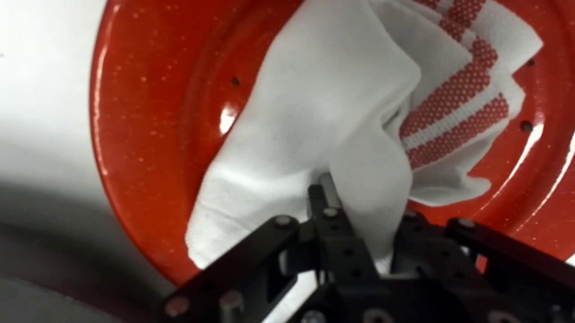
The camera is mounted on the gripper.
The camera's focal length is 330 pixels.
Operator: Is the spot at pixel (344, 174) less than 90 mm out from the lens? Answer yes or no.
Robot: no
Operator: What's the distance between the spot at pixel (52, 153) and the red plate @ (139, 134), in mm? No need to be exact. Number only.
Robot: 50
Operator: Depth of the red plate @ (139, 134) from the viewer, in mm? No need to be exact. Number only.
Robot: 144
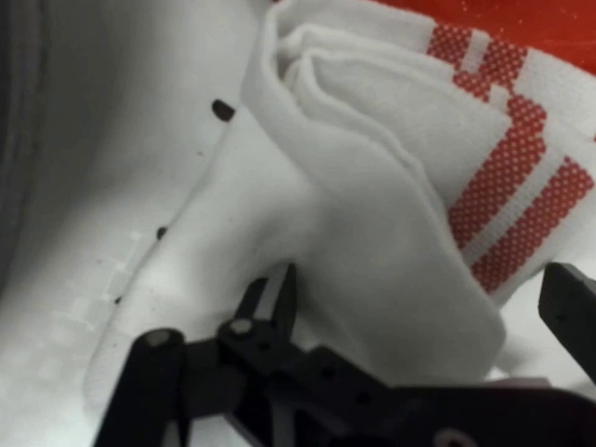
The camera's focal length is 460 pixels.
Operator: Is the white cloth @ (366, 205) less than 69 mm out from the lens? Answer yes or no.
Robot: no
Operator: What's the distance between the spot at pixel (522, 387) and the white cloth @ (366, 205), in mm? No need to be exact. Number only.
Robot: 61
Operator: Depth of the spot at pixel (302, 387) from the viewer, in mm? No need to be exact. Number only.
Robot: 90
